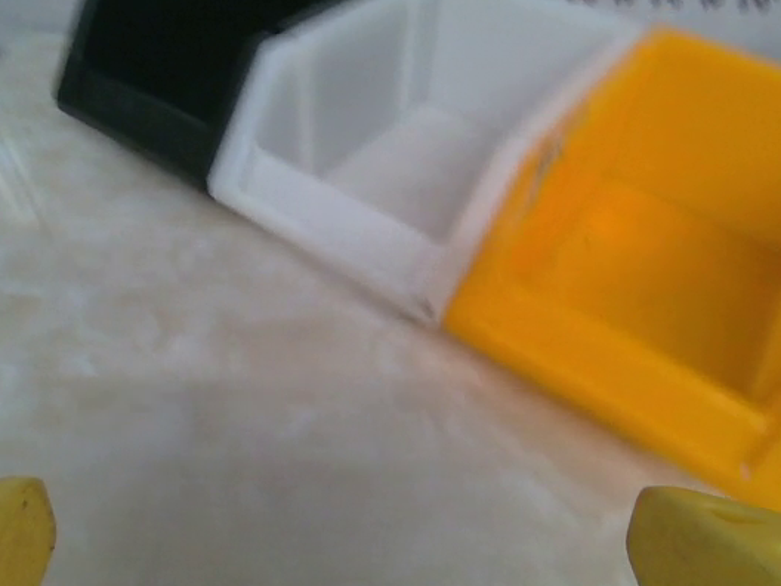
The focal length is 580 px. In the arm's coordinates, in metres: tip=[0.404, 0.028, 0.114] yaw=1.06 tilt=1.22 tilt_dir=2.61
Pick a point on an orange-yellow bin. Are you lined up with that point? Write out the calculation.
Orange-yellow bin: pixel (641, 281)
Where the gripper would land if lowered straight down: below the image
Error right in the image ~ 0.144 m
Error up in the image ~ 0.154 m
Image right, in the arm's axes = (cos(yaw), sin(yaw)) = (cos(1.06), sin(1.06)) = (0.489, 0.872)
Image up, in the arm's axes = (-sin(yaw), cos(yaw)) = (-0.872, 0.489)
Move = error right * image right + error up * image up = 0.144 * (0.489, 0.872) + 0.154 * (-0.872, 0.489) = (-0.064, 0.201) m
New position = tip + move = (0.404, 0.028) + (-0.064, 0.201) = (0.340, 0.229) m
Length of the move = sqrt((-0.064)**2 + 0.201**2) = 0.211 m
Lined up (within 0.02 m)? 0.211 >= 0.02, so no
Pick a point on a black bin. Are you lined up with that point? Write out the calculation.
Black bin: pixel (169, 51)
Where the gripper would land if lowered straight down: below the image
Error right in the image ~ -0.098 m
Error up in the image ~ 0.293 m
Image right, in the arm's axes = (cos(yaw), sin(yaw)) = (cos(1.06), sin(1.06)) = (0.489, 0.872)
Image up, in the arm's axes = (-sin(yaw), cos(yaw)) = (-0.872, 0.489)
Move = error right * image right + error up * image up = -0.098 * (0.489, 0.872) + 0.293 * (-0.872, 0.489) = (-0.303, 0.058) m
New position = tip + move = (0.404, 0.028) + (-0.303, 0.058) = (0.101, 0.086) m
Length of the move = sqrt((-0.303)**2 + 0.058**2) = 0.309 m
Lined up (within 0.02 m)? 0.309 >= 0.02, so no
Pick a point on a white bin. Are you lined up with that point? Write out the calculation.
White bin: pixel (369, 162)
Where the gripper would land if lowered straight down: below the image
Error right in the image ~ 0.019 m
Error up in the image ~ 0.244 m
Image right, in the arm's axes = (cos(yaw), sin(yaw)) = (cos(1.06), sin(1.06)) = (0.489, 0.872)
Image up, in the arm's axes = (-sin(yaw), cos(yaw)) = (-0.872, 0.489)
Move = error right * image right + error up * image up = 0.019 * (0.489, 0.872) + 0.244 * (-0.872, 0.489) = (-0.203, 0.136) m
New position = tip + move = (0.404, 0.028) + (-0.203, 0.136) = (0.201, 0.164) m
Length of the move = sqrt((-0.203)**2 + 0.136**2) = 0.244 m
Lined up (within 0.02 m)? 0.244 >= 0.02, so no
